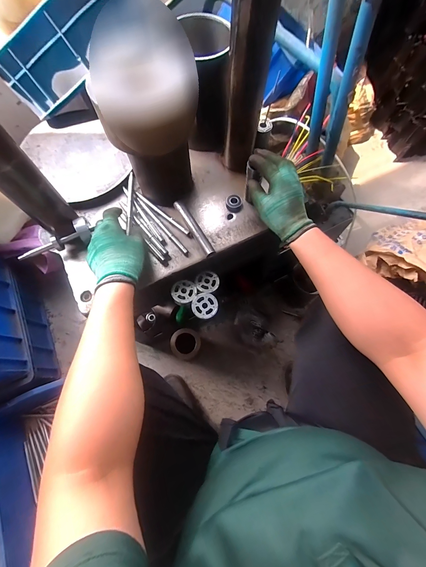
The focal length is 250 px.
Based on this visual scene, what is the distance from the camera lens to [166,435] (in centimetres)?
40.4

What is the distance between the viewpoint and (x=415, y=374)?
32.7 cm

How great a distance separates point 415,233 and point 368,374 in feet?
2.103

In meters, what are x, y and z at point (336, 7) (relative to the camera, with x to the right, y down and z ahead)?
(0.196, -0.438, 0.401)

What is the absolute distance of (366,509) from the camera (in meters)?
0.229

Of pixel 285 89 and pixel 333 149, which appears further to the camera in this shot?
pixel 285 89

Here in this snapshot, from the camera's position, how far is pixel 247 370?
84.6 cm

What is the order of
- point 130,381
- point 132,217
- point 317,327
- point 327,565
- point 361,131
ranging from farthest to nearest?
point 361,131
point 132,217
point 317,327
point 130,381
point 327,565

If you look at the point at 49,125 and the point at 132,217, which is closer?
the point at 132,217

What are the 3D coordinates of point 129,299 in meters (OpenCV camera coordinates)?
(-0.131, 0.025, 0.394)

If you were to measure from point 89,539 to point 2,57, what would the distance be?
2.521 ft

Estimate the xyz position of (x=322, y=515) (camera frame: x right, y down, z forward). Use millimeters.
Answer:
(104, 220, 239)

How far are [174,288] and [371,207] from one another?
1.405 ft

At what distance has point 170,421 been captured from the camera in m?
0.420

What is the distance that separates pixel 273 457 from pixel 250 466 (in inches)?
1.29

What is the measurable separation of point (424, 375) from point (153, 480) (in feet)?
1.293

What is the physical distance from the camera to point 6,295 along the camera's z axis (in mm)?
757

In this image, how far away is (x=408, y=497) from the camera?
0.751ft

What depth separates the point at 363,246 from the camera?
88.9 cm

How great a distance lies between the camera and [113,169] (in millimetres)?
546

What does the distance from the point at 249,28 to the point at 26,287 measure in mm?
945

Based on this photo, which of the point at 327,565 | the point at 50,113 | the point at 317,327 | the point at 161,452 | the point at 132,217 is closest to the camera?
the point at 327,565

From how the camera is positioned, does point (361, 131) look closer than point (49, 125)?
No
